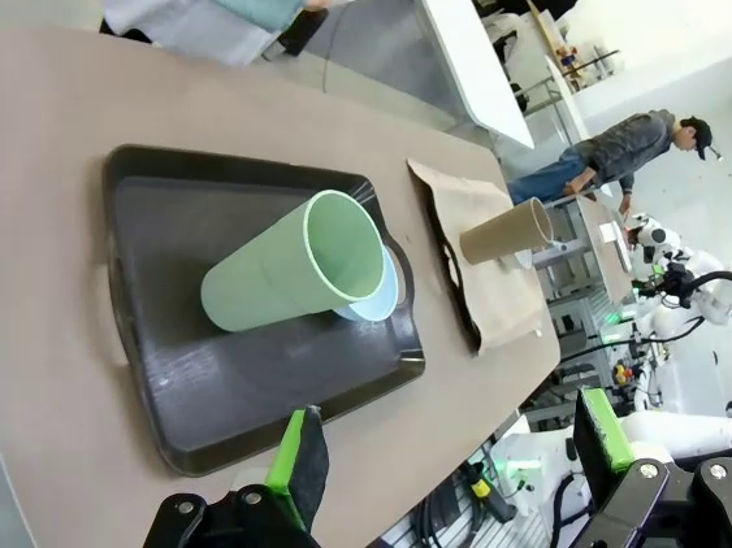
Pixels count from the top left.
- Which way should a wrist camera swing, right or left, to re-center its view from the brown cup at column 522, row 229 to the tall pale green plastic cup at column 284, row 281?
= left
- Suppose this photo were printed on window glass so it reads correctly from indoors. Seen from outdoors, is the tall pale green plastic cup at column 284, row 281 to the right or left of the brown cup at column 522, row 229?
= right
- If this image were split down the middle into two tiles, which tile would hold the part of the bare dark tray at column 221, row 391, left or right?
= left
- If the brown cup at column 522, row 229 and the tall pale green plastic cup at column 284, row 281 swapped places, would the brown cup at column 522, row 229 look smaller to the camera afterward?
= no
